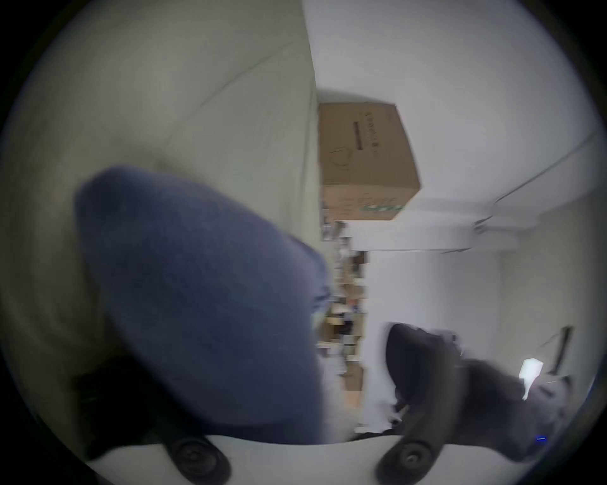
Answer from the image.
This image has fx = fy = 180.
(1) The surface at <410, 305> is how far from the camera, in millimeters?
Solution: Approximately 2903 mm.
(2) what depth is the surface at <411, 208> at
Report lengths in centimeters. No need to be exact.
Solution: 225 cm from the camera.
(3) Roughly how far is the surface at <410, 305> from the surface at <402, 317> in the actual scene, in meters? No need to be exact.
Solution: It's about 0.27 m.
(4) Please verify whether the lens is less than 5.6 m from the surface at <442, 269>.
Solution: yes
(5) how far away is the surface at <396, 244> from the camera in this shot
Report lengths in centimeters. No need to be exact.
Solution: 299 cm or so.
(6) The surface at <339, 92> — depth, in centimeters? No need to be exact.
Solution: Depth: 78 cm.
